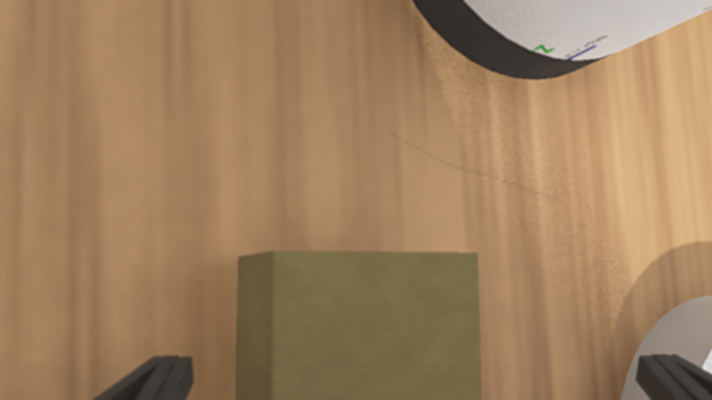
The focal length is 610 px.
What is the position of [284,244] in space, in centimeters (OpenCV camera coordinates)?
(-1.4, 0.9, 12.2)

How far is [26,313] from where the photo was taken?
0.10 meters

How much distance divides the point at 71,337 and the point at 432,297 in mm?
64

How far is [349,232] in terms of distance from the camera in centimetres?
12.7

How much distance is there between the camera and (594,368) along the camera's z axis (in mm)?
143

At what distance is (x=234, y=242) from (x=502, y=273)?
60 millimetres

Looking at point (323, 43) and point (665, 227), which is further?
point (665, 227)

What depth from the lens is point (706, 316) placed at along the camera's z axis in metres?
0.14

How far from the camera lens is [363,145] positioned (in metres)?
0.13

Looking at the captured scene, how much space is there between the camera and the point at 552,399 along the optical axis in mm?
138

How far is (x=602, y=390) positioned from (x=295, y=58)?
104 mm

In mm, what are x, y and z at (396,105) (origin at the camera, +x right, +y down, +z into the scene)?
(9, -21, 134)

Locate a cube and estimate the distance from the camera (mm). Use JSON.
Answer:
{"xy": [358, 334], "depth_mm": 90}

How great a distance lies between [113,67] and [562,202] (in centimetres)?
10.3

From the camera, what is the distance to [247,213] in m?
0.12

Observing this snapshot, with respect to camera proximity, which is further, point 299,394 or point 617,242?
point 617,242

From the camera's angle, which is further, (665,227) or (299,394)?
(665,227)

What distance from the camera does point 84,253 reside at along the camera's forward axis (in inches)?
4.30
